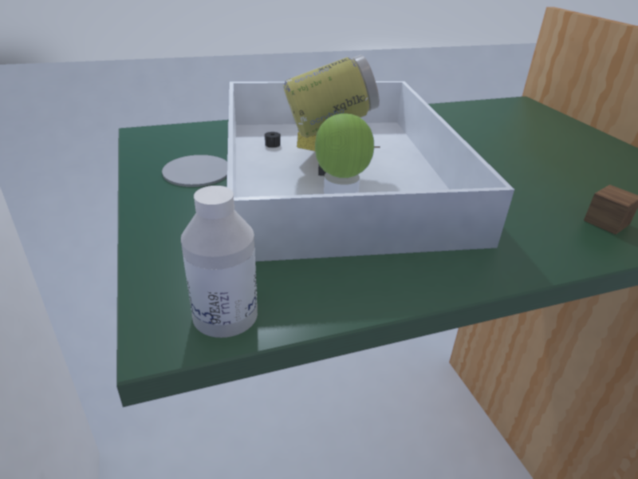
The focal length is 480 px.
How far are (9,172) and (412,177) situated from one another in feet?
8.307

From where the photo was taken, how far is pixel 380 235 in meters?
0.516

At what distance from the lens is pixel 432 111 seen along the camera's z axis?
2.324 feet

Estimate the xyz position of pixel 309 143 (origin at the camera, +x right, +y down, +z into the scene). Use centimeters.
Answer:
(-1.3, -13.8, 69.0)

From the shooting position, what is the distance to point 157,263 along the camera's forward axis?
0.501 m

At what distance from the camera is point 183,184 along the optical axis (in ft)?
2.109

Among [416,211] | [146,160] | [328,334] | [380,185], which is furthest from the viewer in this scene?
[146,160]

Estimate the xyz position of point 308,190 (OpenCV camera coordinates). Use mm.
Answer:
(-14, -66, 641)

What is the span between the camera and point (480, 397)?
139.3cm

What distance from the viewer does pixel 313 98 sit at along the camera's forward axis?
24.15 inches

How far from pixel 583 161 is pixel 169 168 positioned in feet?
2.093

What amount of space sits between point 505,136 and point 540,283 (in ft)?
1.375

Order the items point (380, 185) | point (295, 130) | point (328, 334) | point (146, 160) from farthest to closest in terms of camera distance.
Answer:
point (295, 130), point (146, 160), point (380, 185), point (328, 334)

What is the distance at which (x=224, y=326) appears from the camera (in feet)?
1.348

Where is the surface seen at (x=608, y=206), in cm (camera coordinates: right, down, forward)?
(34.8, -4.0, 57.8)

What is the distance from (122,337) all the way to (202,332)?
0.067m

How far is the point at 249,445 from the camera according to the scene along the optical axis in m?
1.269

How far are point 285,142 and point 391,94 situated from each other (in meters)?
0.214

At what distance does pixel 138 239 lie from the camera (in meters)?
0.537

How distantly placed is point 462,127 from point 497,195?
0.401m

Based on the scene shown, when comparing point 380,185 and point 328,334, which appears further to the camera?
point 380,185

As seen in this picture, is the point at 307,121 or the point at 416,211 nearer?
the point at 416,211

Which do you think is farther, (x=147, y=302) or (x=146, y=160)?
(x=146, y=160)
